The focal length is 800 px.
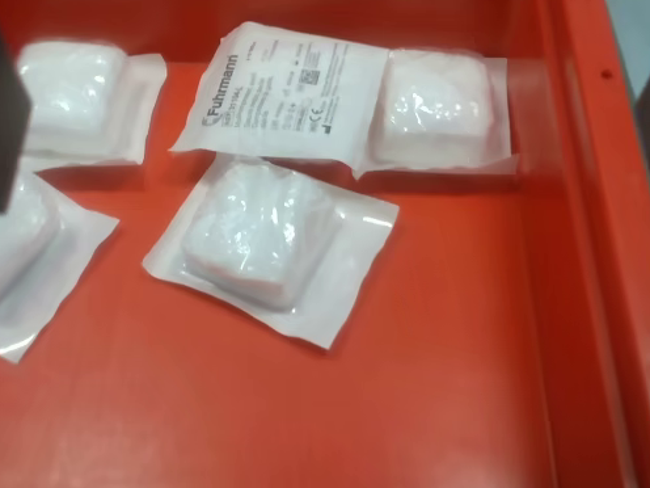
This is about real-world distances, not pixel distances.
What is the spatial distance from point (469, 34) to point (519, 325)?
14.1 centimetres

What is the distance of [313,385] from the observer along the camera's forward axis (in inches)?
12.04

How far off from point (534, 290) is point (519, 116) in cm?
8.0

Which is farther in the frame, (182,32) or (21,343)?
(182,32)

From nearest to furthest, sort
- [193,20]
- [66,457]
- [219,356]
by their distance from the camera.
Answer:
[66,457] < [219,356] < [193,20]

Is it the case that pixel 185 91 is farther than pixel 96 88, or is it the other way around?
pixel 185 91

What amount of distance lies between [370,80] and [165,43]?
4.27 inches

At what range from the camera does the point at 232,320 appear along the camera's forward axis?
1.048 ft

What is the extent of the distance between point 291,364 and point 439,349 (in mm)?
58

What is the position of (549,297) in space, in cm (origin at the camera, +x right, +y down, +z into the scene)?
(8.4, 2.0, 30.2)

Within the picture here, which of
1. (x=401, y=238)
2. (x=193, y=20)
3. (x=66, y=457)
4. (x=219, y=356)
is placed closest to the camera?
(x=66, y=457)

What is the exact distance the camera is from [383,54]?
0.352 m

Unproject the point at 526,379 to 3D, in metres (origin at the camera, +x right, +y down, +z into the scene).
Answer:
(0.077, 0.052, 0.309)

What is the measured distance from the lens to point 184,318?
32.0 cm

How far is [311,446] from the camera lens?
0.293 meters

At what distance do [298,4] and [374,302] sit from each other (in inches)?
5.60

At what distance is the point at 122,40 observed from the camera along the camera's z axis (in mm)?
383

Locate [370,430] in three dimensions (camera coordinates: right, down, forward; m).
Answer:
(0.017, 0.069, 0.297)

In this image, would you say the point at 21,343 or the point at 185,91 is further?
the point at 185,91

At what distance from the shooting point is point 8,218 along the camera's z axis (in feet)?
1.007

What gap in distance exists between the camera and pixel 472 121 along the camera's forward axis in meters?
0.344

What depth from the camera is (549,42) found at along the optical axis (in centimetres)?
31.8

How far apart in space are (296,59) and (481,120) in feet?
0.279
